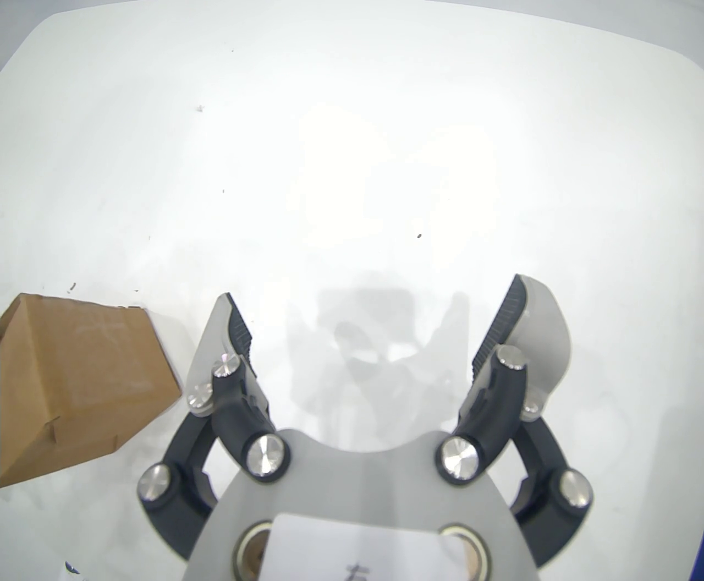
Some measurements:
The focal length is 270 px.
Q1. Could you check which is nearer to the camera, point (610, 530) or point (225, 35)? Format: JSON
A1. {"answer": "point (610, 530)"}

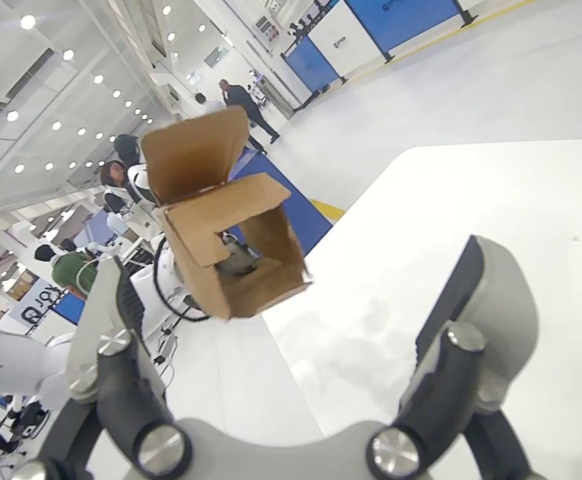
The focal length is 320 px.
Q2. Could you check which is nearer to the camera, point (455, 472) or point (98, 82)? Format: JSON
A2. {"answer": "point (455, 472)"}

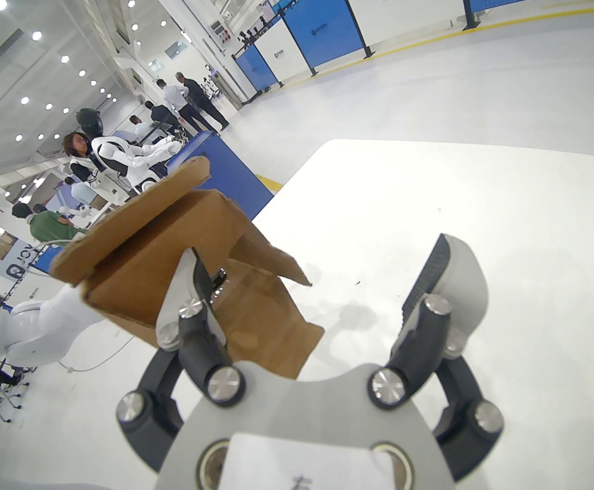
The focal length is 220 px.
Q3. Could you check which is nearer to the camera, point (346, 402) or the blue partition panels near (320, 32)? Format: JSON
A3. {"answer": "point (346, 402)"}

